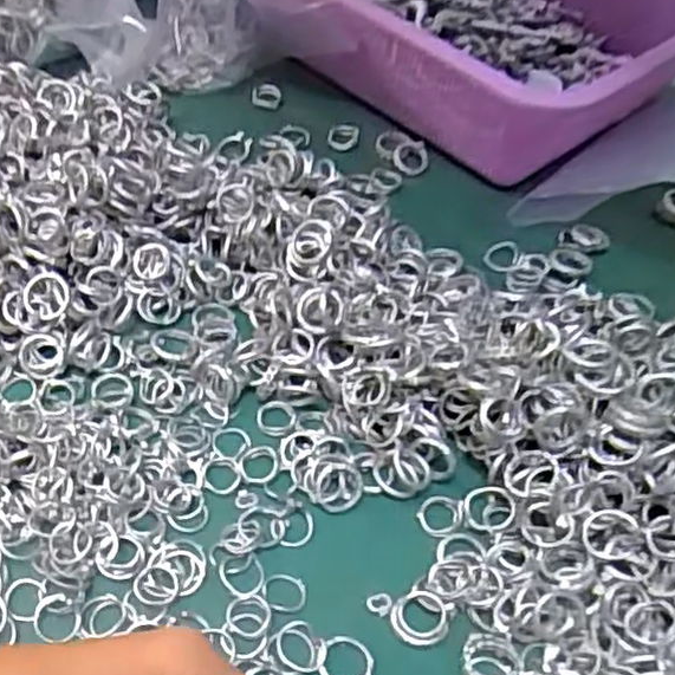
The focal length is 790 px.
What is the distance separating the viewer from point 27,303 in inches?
16.74

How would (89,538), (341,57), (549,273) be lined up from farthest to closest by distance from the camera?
(341,57) > (549,273) > (89,538)

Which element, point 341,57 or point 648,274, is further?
point 341,57

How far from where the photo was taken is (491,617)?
0.346m

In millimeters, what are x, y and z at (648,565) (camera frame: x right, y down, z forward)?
(130, 100, 361)

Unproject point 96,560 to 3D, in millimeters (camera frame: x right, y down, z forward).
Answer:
(-108, 100, 335)

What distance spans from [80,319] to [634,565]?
0.977 feet

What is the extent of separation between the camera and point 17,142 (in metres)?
0.490

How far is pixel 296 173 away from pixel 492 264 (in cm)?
13.3

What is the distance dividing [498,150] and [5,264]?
0.318m

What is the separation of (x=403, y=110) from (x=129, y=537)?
1.165ft

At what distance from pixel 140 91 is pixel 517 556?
387 mm

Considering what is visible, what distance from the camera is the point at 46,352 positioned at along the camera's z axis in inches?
16.36

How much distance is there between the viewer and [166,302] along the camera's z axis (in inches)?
17.87

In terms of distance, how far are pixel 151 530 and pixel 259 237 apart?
7.62 inches

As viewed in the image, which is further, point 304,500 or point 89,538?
point 304,500

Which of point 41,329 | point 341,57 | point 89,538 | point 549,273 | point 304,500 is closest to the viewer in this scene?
point 89,538

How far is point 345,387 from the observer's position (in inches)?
16.25

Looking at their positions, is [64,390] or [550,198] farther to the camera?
[550,198]

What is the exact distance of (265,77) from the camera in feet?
2.055

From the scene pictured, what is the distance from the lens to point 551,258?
51.1 cm

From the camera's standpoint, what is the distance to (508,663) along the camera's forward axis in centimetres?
33.4

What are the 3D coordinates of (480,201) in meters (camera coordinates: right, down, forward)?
(0.083, -0.079, 0.547)
